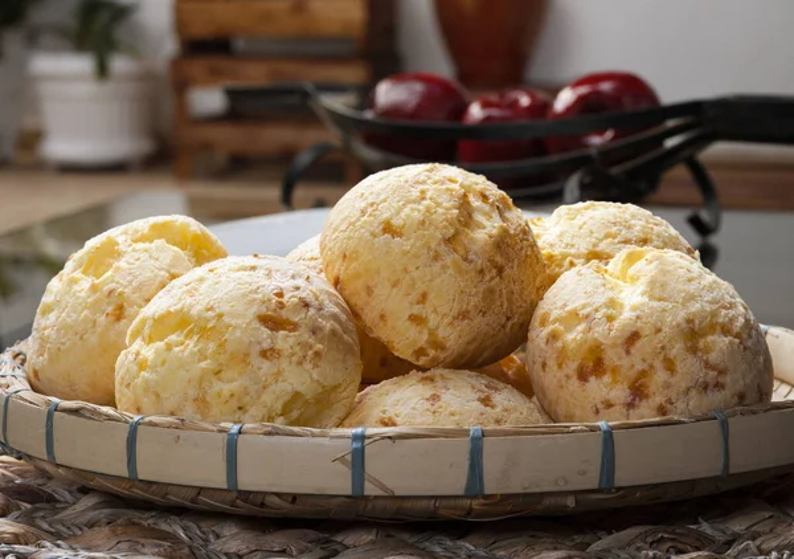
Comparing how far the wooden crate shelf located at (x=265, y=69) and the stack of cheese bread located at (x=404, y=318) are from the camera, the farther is the wooden crate shelf.
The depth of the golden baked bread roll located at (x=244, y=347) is 0.455 m.
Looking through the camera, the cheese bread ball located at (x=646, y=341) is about 0.458 m away.
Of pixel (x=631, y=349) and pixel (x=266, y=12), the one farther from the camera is pixel (x=266, y=12).
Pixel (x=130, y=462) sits 0.451 m from the camera.
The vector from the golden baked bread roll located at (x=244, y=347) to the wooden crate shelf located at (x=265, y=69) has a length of 1.500 m.
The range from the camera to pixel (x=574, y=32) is 1.967 m.
